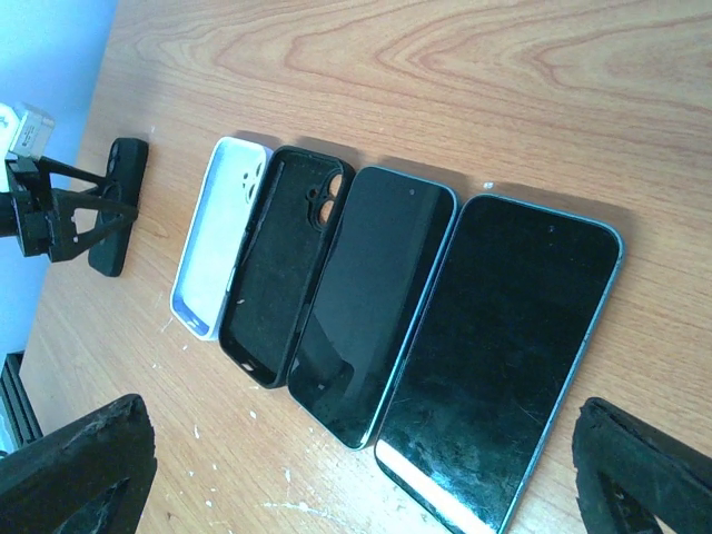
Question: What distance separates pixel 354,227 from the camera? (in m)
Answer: 0.246

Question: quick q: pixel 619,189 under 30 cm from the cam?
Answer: Yes

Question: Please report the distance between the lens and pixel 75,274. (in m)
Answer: 0.556

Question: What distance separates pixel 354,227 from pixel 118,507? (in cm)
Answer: 18.2

